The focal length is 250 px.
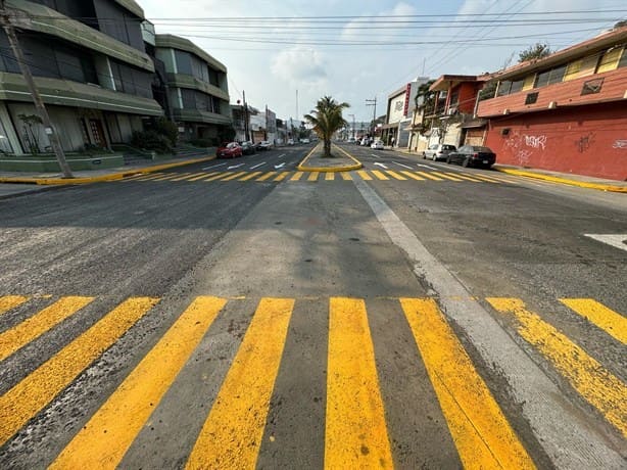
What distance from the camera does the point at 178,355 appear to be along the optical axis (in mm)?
2334

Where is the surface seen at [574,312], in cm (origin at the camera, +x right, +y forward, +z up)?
(301, 291, -89)

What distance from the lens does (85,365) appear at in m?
2.23

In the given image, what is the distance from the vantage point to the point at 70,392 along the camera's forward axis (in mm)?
1974

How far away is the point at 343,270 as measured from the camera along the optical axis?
12.6 feet

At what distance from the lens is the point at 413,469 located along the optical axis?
57.6 inches

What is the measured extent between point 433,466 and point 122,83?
29551 millimetres

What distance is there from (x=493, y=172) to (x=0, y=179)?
26.8m

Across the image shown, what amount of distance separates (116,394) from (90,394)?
0.22m

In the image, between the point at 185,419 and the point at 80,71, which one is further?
the point at 80,71

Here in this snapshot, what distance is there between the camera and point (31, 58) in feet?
50.6

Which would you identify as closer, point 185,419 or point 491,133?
point 185,419

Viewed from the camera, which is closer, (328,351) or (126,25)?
(328,351)

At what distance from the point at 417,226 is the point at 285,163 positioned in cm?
1602

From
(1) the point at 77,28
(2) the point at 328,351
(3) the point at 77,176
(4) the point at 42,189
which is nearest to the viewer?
(2) the point at 328,351

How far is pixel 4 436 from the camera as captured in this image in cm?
163

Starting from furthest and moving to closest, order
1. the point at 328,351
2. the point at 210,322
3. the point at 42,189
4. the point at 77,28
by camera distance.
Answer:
1. the point at 77,28
2. the point at 42,189
3. the point at 210,322
4. the point at 328,351

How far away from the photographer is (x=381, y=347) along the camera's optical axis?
94.7 inches

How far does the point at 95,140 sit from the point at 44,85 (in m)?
5.15

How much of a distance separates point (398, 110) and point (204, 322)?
5706cm

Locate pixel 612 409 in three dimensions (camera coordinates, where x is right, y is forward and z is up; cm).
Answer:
(215, 181, -125)

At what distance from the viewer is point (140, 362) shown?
2.25 m

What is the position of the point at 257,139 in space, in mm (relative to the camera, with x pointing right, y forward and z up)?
(-13332, 60469, 22872)
